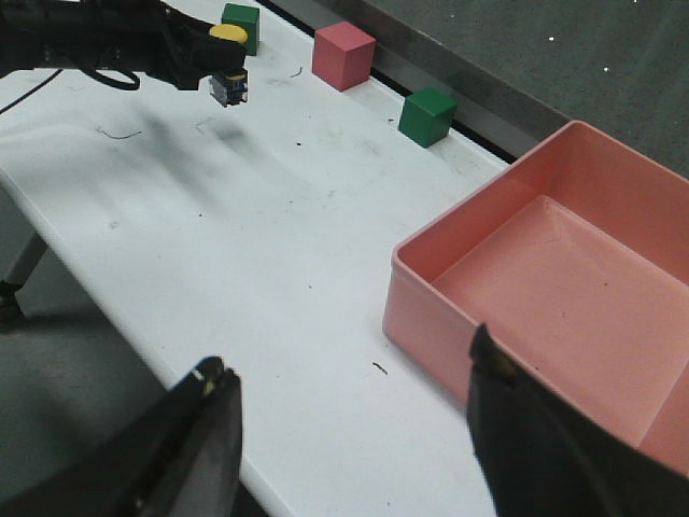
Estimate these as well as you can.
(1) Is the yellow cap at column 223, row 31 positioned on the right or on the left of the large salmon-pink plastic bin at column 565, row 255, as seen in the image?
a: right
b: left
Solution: b: left
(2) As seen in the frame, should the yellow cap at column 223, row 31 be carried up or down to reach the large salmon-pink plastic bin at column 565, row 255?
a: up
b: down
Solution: b: down
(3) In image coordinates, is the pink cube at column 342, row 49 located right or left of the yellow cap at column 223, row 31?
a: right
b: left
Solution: a: right
